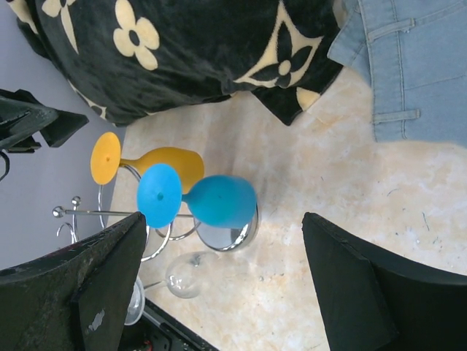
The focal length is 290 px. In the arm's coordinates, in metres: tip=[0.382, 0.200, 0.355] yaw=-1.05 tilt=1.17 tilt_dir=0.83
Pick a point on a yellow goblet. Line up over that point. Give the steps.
Yellow goblet: at (106, 157)
Spot straight below the gripper: (361, 228)
Gap right in the image ≈ -0.284 m
Gap up in the image ≈ 0.098 m
Image right, in the arm's axes = (cos(yaw), sin(yaw)) = (cos(-1.05), sin(-1.05)) = (0.498, -0.867)
Image up, in the arm's axes = (-sin(yaw), cos(yaw)) = (0.867, 0.498)
Move = gap right × image right + gap up × image up = -0.284 × (0.498, -0.867) + 0.098 × (0.867, 0.498) = (-0.056, 0.295) m
Goal = tip + move = (0.382, 0.200) + (-0.056, 0.295) = (0.326, 0.495) m
Distance to move = √((-0.056)² + 0.295²) = 0.300 m
Already lined up (within 0.02 m)? 0.300 ≥ 0.02, so no
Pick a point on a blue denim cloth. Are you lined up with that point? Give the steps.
Blue denim cloth: at (406, 45)
Spot straight below the gripper: (361, 228)
Gap right in the image ≈ 0.086 m
Gap up in the image ≈ 0.245 m
Image right, in the arm's axes = (cos(yaw), sin(yaw)) = (cos(-1.05), sin(-1.05)) = (0.498, -0.867)
Image up, in the arm's axes = (-sin(yaw), cos(yaw)) = (0.867, 0.498)
Move = gap right × image right + gap up × image up = 0.086 × (0.498, -0.867) + 0.245 × (0.867, 0.498) = (0.255, 0.047) m
Goal = tip + move = (0.382, 0.200) + (0.255, 0.047) = (0.637, 0.247) m
Distance to move = √(0.255² + 0.047²) = 0.259 m
Lined up (within 0.02 m)? 0.259 ≥ 0.02, so no
